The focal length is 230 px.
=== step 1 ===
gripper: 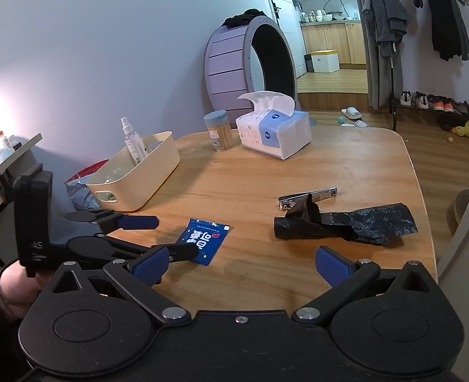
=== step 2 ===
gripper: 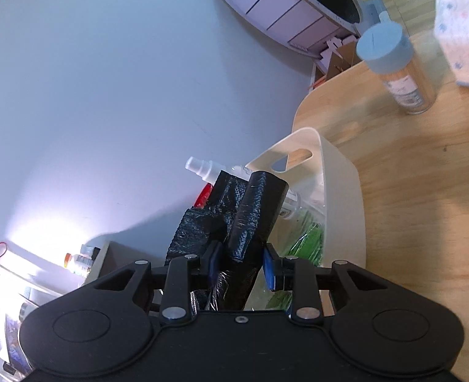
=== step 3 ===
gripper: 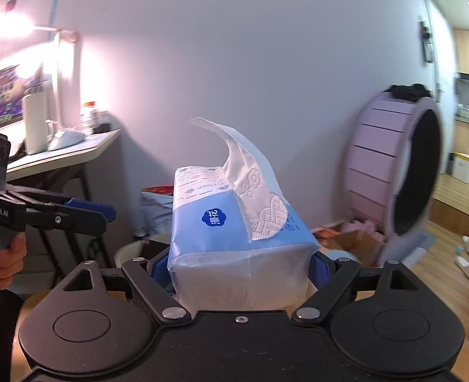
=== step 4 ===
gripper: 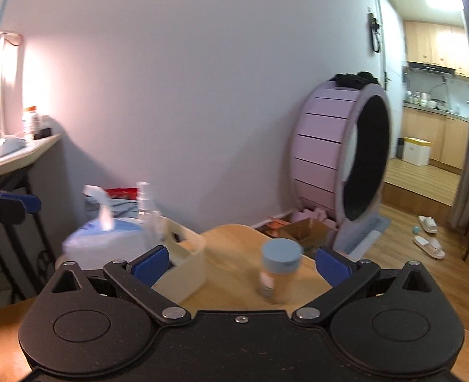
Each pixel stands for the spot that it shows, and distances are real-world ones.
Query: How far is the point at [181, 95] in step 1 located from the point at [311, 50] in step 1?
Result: 238.3 cm.
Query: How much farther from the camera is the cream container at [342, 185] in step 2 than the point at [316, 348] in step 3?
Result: 11.3 cm.
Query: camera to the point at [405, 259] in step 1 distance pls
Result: 16.8 cm.
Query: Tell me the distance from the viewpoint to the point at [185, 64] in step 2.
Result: 68.5 cm.
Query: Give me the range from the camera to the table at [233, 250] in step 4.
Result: 35.0 cm.
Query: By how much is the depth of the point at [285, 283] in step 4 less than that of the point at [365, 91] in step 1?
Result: 132.8 cm.
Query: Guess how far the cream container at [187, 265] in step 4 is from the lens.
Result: 23.8 cm.
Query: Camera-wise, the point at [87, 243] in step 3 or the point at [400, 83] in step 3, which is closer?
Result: The point at [87, 243] in step 3.
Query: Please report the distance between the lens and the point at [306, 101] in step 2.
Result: 31.6 cm.
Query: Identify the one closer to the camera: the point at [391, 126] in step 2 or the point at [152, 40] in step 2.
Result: The point at [391, 126] in step 2.
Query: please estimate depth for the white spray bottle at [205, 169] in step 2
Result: 21.9 cm.
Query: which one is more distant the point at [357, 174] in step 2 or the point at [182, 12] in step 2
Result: The point at [182, 12] in step 2.
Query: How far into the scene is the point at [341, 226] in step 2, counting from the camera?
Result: 13.9 cm.
